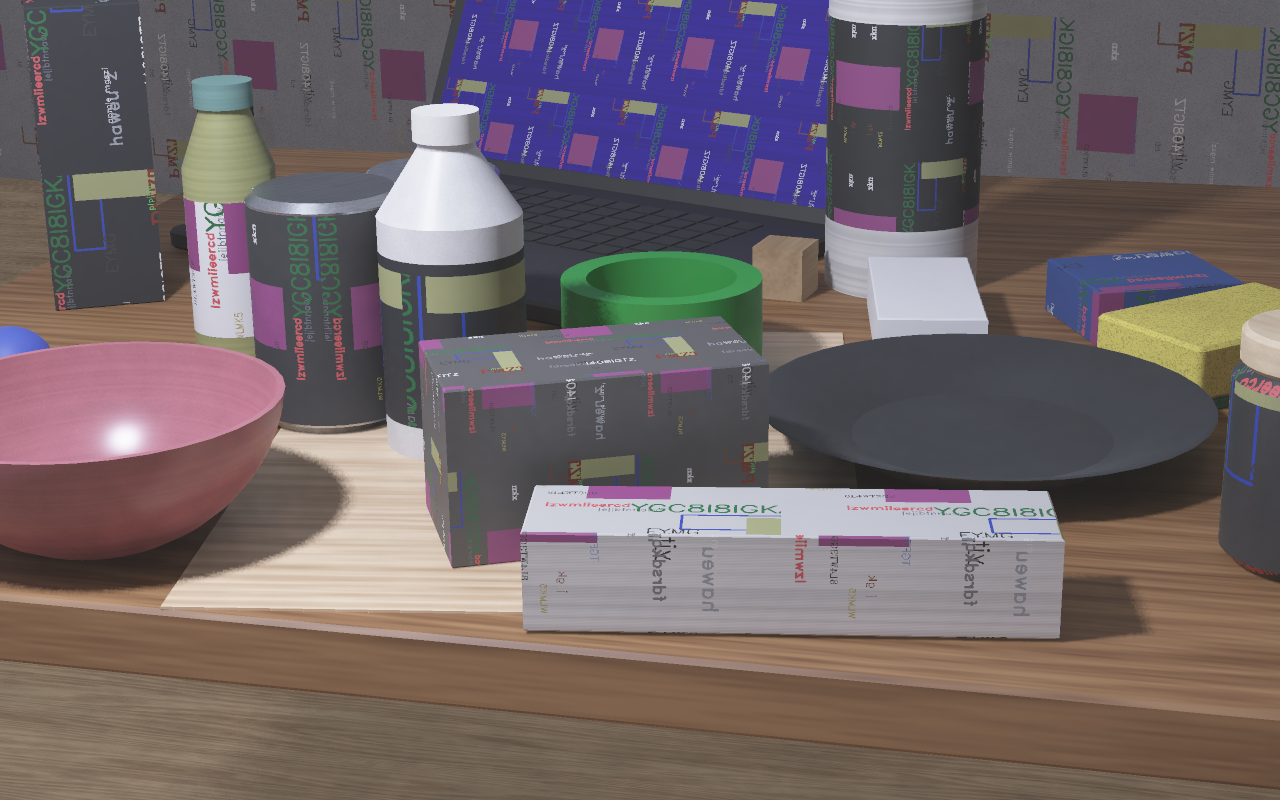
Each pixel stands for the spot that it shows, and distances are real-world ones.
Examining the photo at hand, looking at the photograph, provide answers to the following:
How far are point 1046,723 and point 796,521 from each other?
0.377 ft

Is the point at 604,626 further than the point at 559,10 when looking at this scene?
No

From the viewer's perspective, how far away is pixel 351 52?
172.69 inches

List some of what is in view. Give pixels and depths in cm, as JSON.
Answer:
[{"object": "box", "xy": [583, 420], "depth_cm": 82.4}]

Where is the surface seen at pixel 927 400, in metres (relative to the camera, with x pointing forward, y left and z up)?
(1.006, -0.138, 0.000)

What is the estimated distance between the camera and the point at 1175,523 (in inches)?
34.20

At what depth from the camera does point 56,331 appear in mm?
1151

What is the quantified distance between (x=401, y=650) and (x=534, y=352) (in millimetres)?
141

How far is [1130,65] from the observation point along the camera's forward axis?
3.733m

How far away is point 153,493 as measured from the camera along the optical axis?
80.3cm

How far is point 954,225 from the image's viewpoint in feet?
3.875

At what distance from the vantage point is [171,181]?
4678mm

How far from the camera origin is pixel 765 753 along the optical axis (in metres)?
2.196

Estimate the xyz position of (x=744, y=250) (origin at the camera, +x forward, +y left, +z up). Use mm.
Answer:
(1247, -62, 89)

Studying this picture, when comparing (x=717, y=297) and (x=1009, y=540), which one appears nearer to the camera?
(x=1009, y=540)

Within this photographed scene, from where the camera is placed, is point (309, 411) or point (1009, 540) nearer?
point (1009, 540)

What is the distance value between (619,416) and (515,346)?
6.1 centimetres

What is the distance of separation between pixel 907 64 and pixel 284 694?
140.7 centimetres
